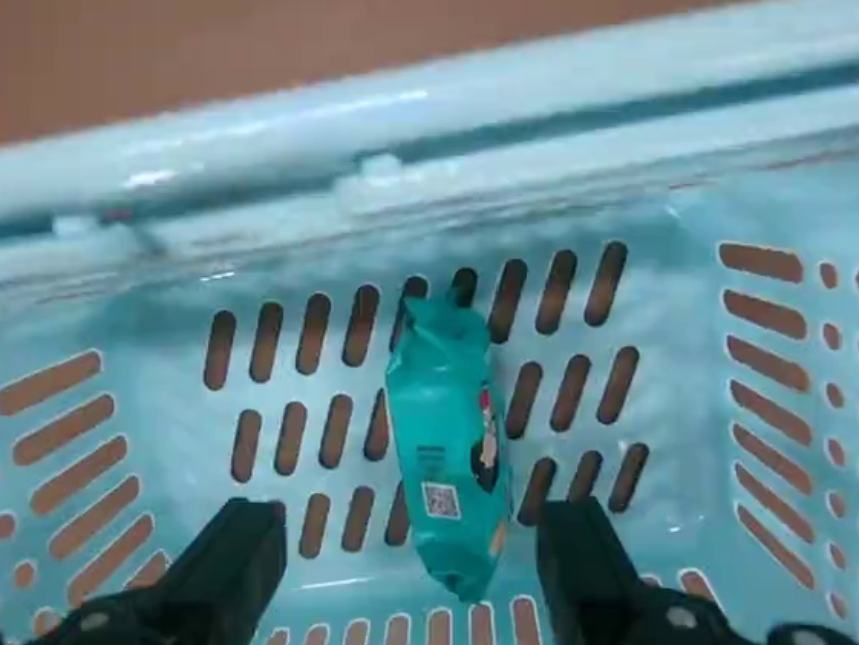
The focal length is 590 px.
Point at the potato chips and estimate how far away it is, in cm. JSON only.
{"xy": [444, 449], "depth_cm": 22.8}
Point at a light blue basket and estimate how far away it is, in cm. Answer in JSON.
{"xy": [417, 121], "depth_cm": 7.4}
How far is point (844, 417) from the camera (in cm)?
17.9
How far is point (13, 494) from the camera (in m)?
0.20
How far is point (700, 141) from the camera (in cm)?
7.7
